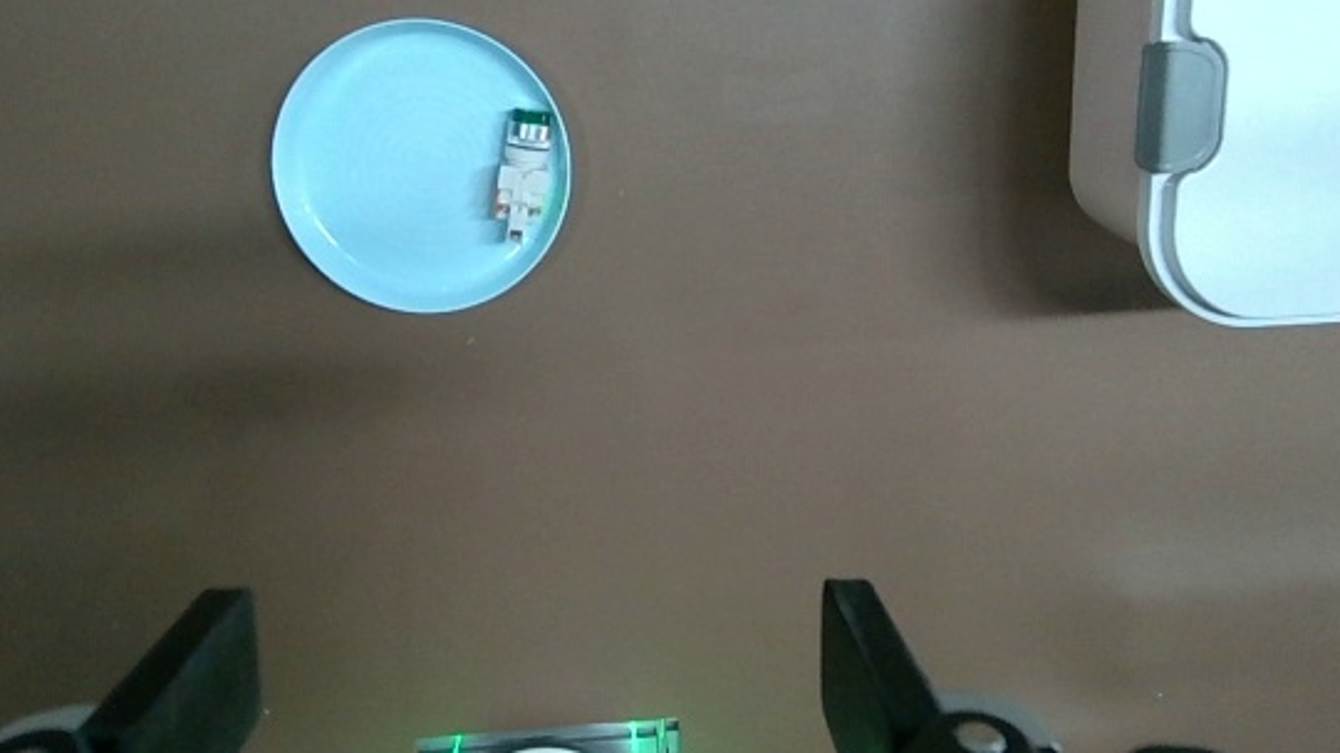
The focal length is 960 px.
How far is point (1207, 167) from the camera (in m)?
0.472
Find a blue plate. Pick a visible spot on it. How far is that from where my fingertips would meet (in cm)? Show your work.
Where the fingertips would meet: pixel (545, 605), depth ≈ 16.4 cm
Blue plate: pixel (395, 115), depth ≈ 60.1 cm
Forward = object depth − fingertip depth = 60.1 − 16.4 = 43.7 cm
Right of the fingertips ≈ -12.1 cm
Down from the fingertips ≈ -14.2 cm
Straight-line distance = √(forward² + right² + down²) = √(43.7² + (-12.1)² + (-14.2)²) = 47.5 cm
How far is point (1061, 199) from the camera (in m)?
0.632
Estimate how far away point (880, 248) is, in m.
0.636
